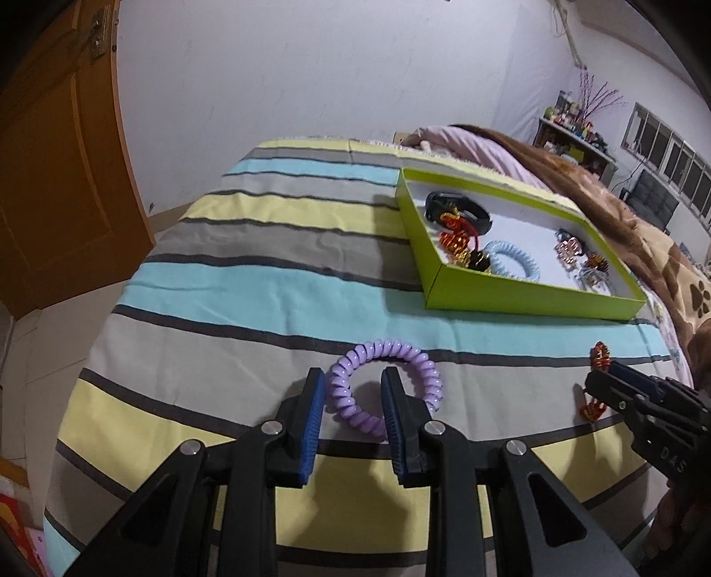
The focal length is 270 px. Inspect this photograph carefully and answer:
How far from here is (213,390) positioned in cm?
11.4

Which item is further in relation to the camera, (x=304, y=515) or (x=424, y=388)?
(x=424, y=388)

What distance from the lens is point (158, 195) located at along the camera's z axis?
0.916 m

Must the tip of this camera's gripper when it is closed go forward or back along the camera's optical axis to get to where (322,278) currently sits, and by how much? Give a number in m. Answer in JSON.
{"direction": "forward", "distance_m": 0.038}

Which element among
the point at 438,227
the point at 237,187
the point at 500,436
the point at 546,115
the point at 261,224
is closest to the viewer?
the point at 500,436

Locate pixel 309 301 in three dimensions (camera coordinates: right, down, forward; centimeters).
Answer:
(-2.4, -0.2, 15.6)

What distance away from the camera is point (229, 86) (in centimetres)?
73.4

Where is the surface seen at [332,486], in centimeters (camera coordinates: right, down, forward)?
(-0.8, 7.5, 9.5)

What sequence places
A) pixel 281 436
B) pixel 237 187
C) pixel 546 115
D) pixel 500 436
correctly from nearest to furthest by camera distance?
pixel 281 436
pixel 500 436
pixel 237 187
pixel 546 115

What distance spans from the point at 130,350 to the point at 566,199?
647 mm

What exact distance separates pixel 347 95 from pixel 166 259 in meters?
1.221

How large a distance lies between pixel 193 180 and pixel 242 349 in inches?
46.81

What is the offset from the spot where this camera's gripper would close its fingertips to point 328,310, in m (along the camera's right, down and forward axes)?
(-0.013, -0.031, 0.023)

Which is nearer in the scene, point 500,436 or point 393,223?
point 500,436

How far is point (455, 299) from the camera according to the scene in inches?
6.11

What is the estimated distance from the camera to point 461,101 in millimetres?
1178

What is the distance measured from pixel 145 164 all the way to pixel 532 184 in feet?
4.430

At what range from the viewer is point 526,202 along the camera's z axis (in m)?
0.253

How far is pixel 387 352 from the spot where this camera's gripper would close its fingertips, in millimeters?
22

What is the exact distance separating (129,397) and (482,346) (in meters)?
0.201

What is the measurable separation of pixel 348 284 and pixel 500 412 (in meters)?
0.117

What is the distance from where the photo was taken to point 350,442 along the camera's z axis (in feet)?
0.358

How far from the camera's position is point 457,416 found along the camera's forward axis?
0.395 ft

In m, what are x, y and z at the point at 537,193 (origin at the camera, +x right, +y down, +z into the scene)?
(0.317, -0.189, 0.356)

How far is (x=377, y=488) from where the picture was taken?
9.6cm

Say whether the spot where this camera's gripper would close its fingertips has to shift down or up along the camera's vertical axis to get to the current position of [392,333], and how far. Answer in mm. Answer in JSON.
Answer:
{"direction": "up", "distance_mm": 19}

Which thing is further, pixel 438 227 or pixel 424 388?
pixel 438 227
